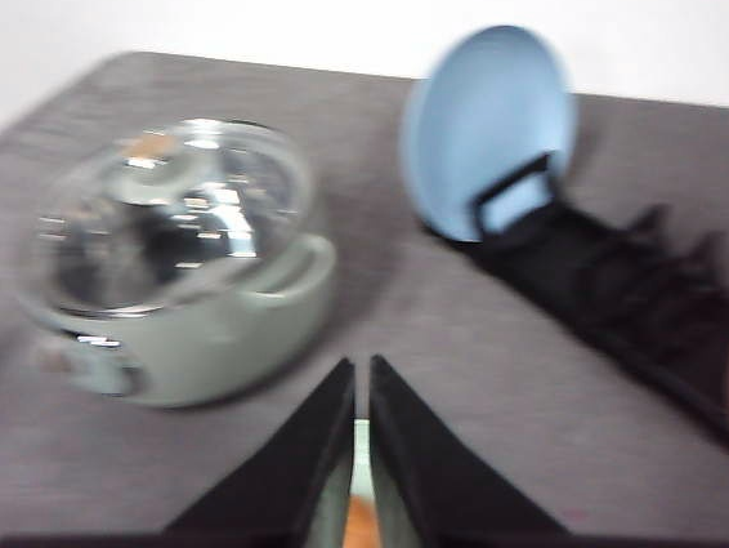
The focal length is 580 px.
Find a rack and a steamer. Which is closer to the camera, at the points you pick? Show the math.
Rack: at (620, 290), depth ≈ 50.0 cm
Steamer: at (175, 264), depth ≈ 57.9 cm
Depths: 50.0 < 57.9
Answer: rack
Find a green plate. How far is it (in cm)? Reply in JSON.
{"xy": [362, 444], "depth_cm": 11.2}
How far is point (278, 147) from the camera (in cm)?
52.5
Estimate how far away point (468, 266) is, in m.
0.571
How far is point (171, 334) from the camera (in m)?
0.411
